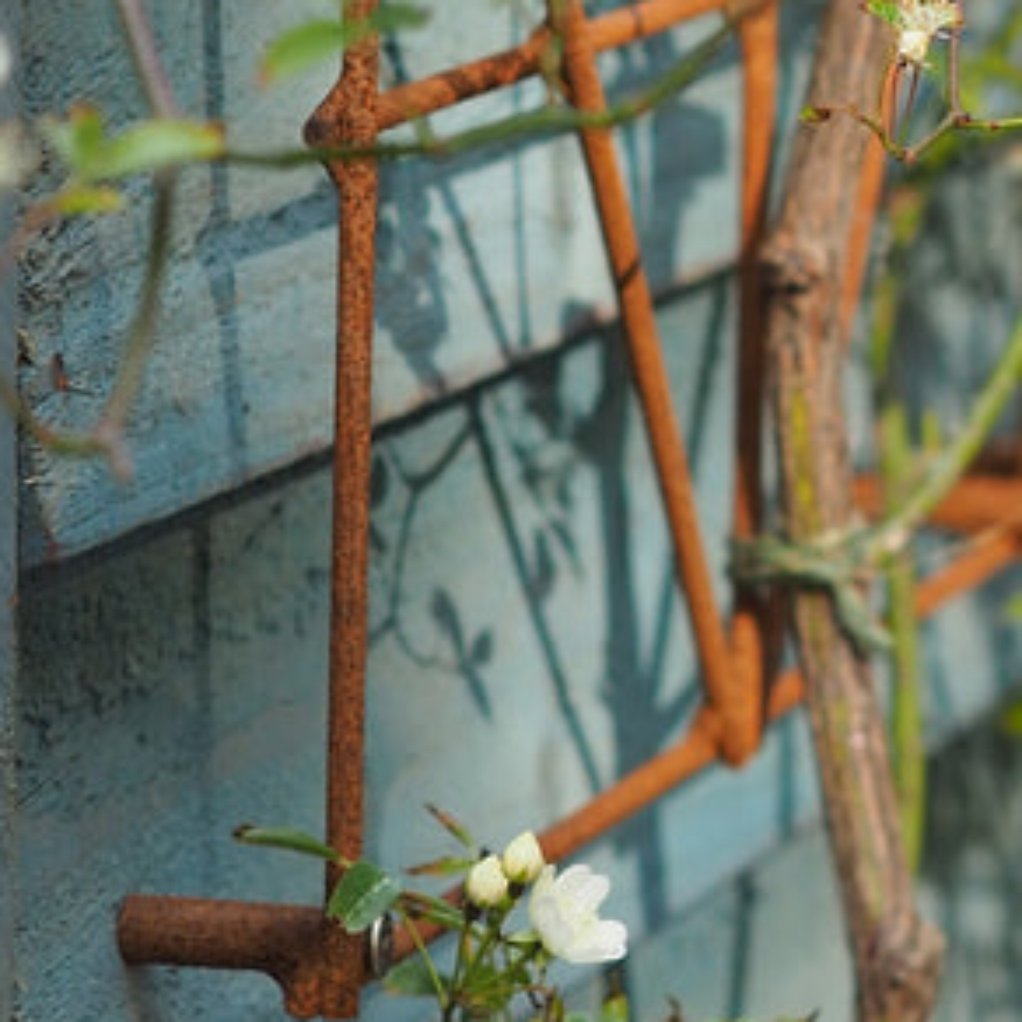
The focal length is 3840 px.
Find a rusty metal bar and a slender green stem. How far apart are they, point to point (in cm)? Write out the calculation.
Rusty metal bar: pixel (754, 29), depth ~ 91.1 cm
Slender green stem: pixel (904, 652), depth ~ 97.6 cm
Offset in the image plane ~ 16.2 cm
Depth offset = 97.6 - 91.1 = 6.5 cm
Distance = sqrt(offset in the image plane**2 + depth offset**2) = sqrt(16.2**2 + 6.5**2) = 17.5 cm
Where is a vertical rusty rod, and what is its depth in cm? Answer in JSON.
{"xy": [365, 57], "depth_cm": 71.8}
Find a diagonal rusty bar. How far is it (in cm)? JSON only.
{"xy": [561, 12], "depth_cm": 73.1}
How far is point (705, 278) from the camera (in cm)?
94.1
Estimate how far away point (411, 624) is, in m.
0.838
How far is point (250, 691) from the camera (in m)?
0.793
